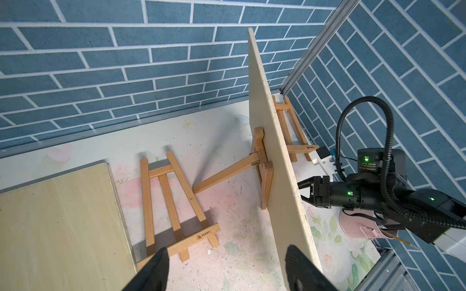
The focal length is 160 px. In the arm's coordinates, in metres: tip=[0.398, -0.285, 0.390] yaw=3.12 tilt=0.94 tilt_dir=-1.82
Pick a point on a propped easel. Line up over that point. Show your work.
Propped easel: at (263, 176)
Spot straight below the gripper: (185, 240)
Offset right in the picture ≈ 0.126 m
Offset up in the picture ≈ 0.106 m
Picture right, in the arm's axes = (cos(yaw), sin(yaw)) = (cos(3.12), sin(3.12)) = (-1.000, 0.022)
Picture up, in the arm's axes = (-sin(yaw), cos(yaw)) = (-0.022, -1.000)
Move = offset right × picture right + offset up × picture up = 0.126 × (-1.000, 0.022) + 0.106 × (-0.022, -1.000) = (-0.128, -0.103) m
New position = tip + move = (0.398, -0.285) + (-0.128, -0.103) = (0.270, -0.388) m
Distance to move = √((-0.128)² + (-0.103)²) = 0.164 m
Lined up before moving (within 0.02 m)? 0.164 ≥ 0.02, so no
